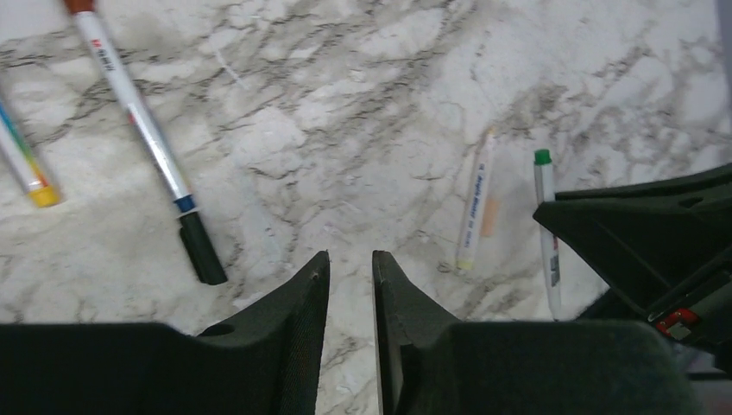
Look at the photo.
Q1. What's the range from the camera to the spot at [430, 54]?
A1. 268 millimetres

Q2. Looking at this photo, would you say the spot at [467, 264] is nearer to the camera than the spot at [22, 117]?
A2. Nope

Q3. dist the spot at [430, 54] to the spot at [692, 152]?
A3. 385 millimetres

